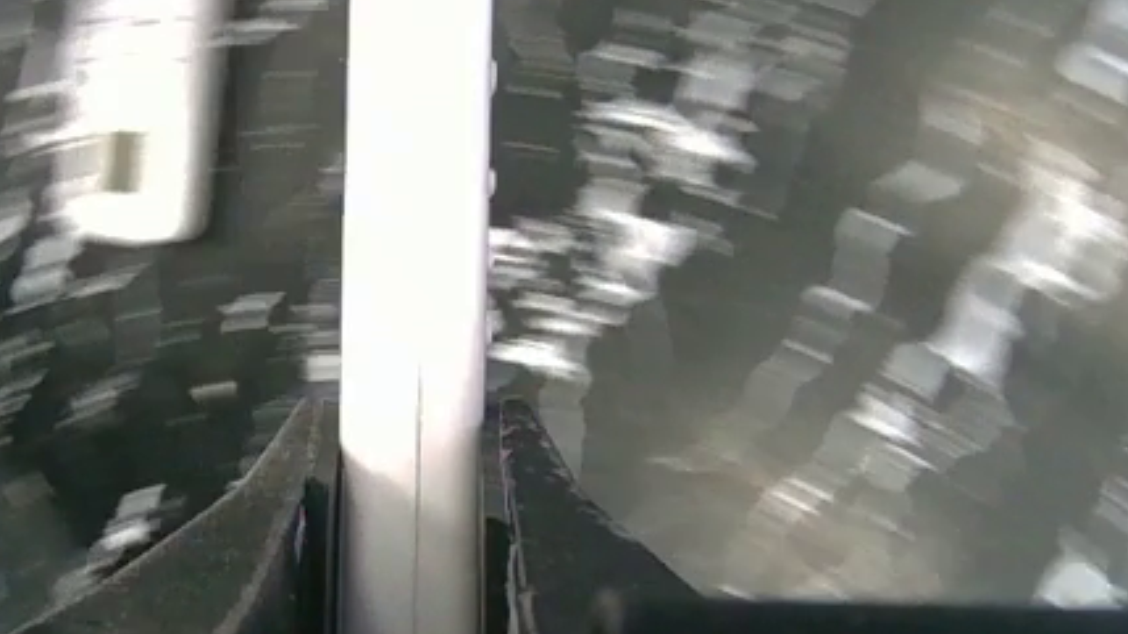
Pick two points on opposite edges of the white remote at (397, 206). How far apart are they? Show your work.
Actual size ~ 1.6 cm
Edges: (346, 205), (488, 208)
Size in the image = sqrt((488 - 346)**2 + (208 - 205)**2) = 142 px
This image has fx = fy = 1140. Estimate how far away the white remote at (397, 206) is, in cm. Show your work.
Depth = focal length * actual size / size in the image = 1140 * 1.6 / 142 = 12.8 cm
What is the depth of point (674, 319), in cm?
35.3
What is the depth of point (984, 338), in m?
0.31
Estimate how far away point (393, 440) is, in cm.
12.5
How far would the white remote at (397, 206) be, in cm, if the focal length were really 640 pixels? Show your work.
Depth = focal length * actual size / size in the image = 640 * 1.6 / 142 = 7.2 cm
